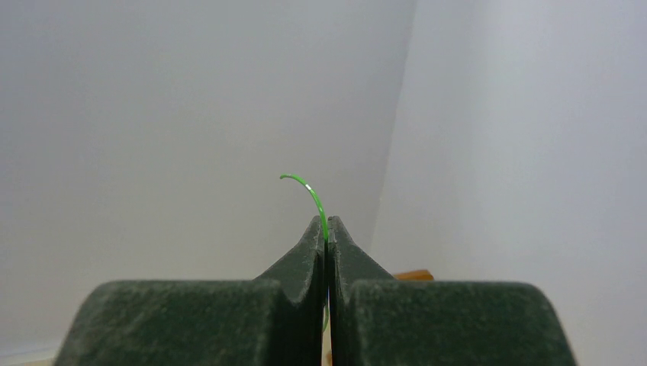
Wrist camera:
### How far back from the lens is the spot at <71, 225>? (Unit: mm) Digits only.
561

### What depth does the camera see the spot at <150, 323> at? (Unit: mm) Digits only.
32

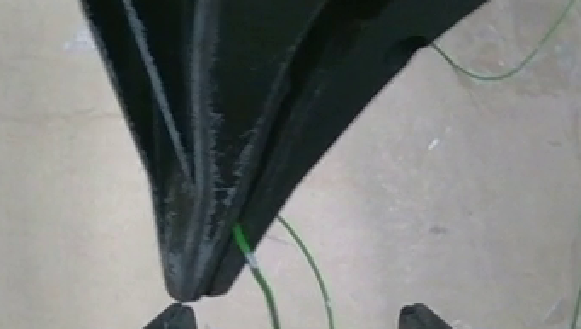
### How far back from the lens is the spot at <166, 149>? (Unit: mm) Digits only.
164

### What depth does the camera see the spot at <557, 2> at? (Unit: mm) Digits only.
488

